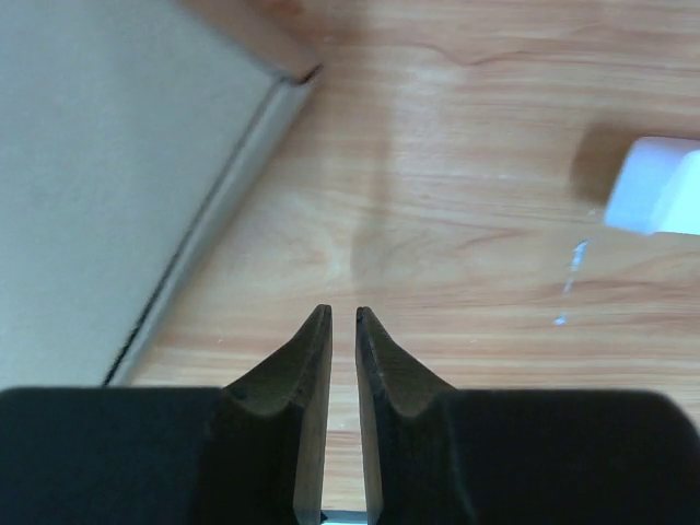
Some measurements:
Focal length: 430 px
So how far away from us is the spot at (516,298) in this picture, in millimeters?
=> 184 millimeters
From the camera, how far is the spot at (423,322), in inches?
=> 7.5 inches
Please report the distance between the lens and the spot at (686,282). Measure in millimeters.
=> 181 millimeters
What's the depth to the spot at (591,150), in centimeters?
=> 15.5 centimeters
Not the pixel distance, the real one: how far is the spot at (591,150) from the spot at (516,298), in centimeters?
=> 6.6 centimeters
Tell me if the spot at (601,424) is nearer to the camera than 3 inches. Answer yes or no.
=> yes
